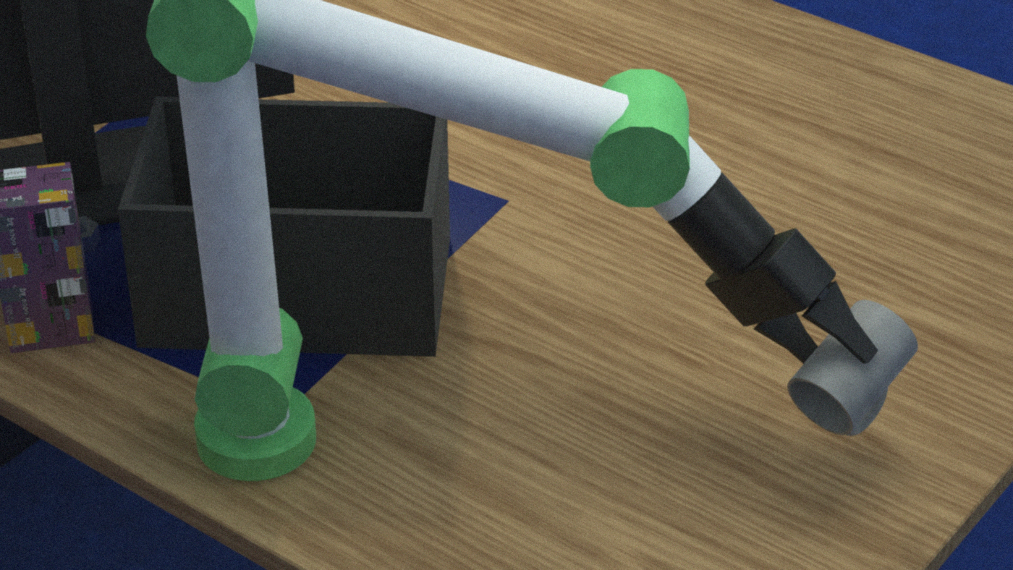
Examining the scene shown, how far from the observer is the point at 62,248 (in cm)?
207.7

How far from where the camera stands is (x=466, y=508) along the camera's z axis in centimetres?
196.2

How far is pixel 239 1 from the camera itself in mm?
1699

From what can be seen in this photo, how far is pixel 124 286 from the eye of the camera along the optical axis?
7.309ft

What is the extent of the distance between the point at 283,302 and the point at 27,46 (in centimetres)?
41.8

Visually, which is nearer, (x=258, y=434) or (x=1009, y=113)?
(x=258, y=434)

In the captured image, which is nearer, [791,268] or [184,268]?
[791,268]

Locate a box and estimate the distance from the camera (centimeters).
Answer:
(43, 260), 208.1 centimeters

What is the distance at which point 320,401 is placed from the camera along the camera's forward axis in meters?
2.08

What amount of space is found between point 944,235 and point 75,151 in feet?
3.08

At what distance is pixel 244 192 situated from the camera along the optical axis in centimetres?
182.2

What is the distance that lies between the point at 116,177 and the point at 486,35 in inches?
20.33

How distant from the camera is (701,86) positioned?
8.312 feet

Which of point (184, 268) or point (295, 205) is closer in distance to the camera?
point (184, 268)

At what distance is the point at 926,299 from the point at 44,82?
946mm

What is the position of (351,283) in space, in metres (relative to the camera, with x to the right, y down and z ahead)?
(-0.151, -0.001, 2.084)

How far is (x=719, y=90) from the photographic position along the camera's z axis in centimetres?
252.6

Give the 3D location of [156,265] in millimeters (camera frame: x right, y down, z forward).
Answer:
(-340, -19, 2083)
